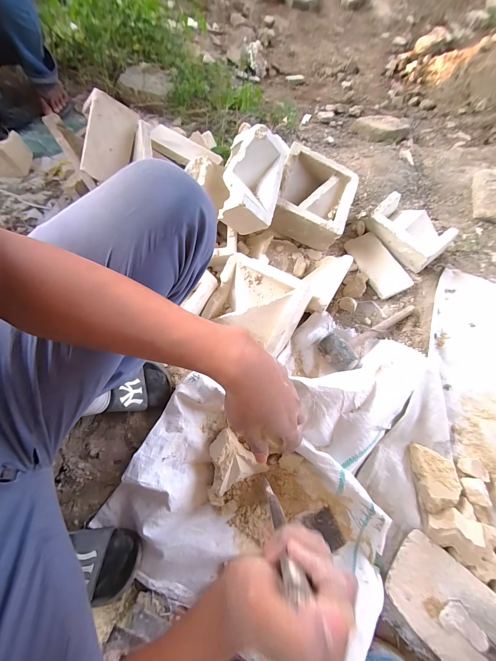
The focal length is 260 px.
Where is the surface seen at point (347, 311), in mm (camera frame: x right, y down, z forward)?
(272, -53, 703)

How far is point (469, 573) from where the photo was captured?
1.518ft

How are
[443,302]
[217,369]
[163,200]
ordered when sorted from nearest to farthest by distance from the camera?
[217,369] → [163,200] → [443,302]

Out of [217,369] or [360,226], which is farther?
[360,226]

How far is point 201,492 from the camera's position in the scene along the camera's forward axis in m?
0.537

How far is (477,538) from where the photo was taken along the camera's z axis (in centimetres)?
45.6

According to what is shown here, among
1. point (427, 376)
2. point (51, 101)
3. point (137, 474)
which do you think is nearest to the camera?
point (137, 474)

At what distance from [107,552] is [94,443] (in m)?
0.202

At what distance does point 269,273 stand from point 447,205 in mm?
722

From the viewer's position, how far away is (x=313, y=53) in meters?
1.698

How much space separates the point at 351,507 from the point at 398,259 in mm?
650

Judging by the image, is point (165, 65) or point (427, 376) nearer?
point (427, 376)

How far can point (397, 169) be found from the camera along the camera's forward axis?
0.914 m

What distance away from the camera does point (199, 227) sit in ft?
0.935

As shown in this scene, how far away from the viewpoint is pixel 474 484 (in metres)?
0.529

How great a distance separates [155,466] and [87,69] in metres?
1.352

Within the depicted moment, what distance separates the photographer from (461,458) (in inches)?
22.47

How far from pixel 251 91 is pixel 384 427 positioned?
1218mm

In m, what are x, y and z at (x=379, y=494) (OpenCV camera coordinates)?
(0.273, 0.340, 0.537)

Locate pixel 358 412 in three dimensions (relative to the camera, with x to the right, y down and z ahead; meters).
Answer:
(0.231, 0.173, 0.542)

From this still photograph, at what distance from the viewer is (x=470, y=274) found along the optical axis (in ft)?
2.449

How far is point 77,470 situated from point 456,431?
84.3 cm

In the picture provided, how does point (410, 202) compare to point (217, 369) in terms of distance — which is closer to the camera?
point (217, 369)
